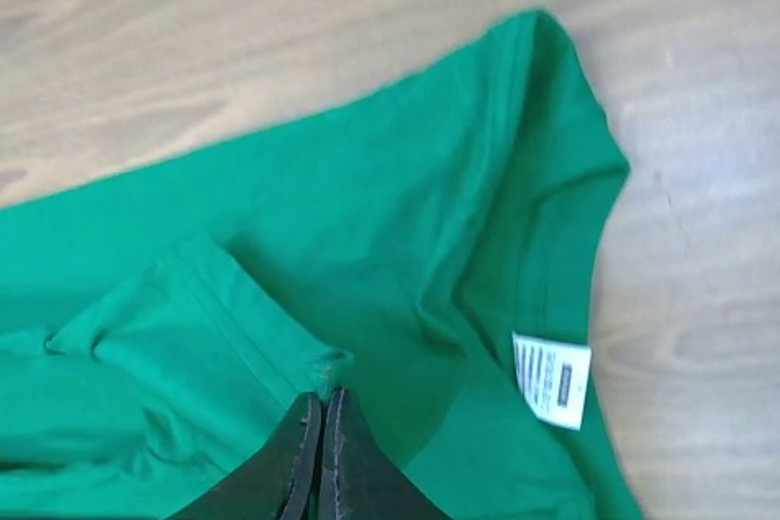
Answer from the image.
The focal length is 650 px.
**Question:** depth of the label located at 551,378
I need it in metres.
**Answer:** 0.246 m.

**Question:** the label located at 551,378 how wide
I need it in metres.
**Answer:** 0.026 m.

